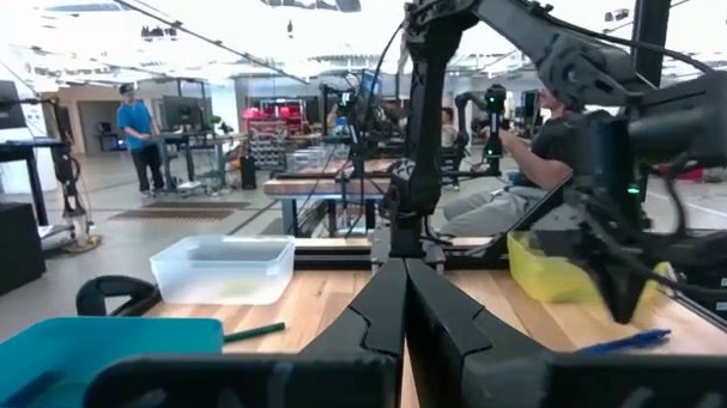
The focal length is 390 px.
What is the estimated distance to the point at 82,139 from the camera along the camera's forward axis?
4.937 metres

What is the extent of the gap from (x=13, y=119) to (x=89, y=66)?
1407 mm

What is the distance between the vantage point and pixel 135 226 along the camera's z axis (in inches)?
163.71

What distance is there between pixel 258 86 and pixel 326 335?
522.6 centimetres

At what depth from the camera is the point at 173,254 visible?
0.590 m

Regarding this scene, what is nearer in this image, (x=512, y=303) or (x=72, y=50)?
(x=512, y=303)

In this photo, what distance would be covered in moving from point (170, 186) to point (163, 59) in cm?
156.8

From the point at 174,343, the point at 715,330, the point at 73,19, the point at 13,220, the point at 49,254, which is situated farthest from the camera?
the point at 73,19

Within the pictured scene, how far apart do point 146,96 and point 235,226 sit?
2.301 metres

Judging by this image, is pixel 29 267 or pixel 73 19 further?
pixel 73 19

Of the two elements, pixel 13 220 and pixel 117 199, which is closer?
pixel 13 220

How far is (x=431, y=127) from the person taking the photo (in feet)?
2.008

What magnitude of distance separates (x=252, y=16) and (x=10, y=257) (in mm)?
3152

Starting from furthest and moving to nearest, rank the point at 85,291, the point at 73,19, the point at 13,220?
the point at 73,19 → the point at 13,220 → the point at 85,291

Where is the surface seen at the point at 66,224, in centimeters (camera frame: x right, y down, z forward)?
(-275.1, 19.0, 363.0)

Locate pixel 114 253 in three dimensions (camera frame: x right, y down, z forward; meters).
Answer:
(-2.130, 0.421, 3.342)

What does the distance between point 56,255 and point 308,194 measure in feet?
9.693

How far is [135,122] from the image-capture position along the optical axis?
4690 mm

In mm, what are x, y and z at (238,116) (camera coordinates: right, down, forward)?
(-1585, -1112, 5002)

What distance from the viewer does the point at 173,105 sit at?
15.609 feet

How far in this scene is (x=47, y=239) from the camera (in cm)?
338.6

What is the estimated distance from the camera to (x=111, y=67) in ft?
14.941

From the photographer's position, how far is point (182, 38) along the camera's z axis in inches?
175.17
